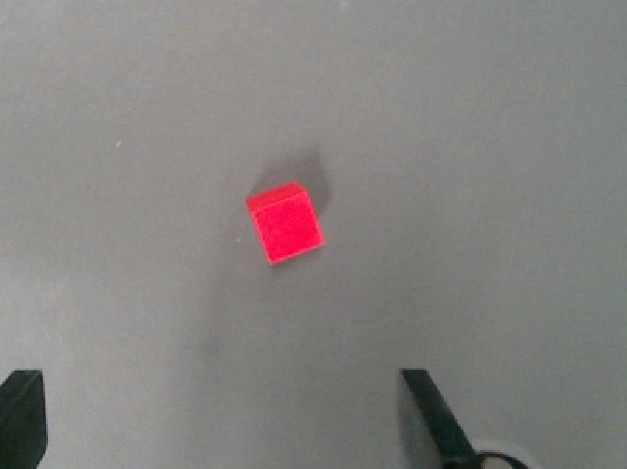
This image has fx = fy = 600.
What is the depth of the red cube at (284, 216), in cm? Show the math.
Real size ≈ 4.2 cm
Edge pixels: (274, 189), (298, 254)
Apparent size = √((298 − 274)² + (254 − 189)²) = 69 px
Depth = focal length × real size ÷ apparent size = 600 × 4.2 ÷ 69 = 36.5 cm
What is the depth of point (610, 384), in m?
0.444
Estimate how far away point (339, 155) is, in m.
0.392
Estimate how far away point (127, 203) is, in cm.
38.1
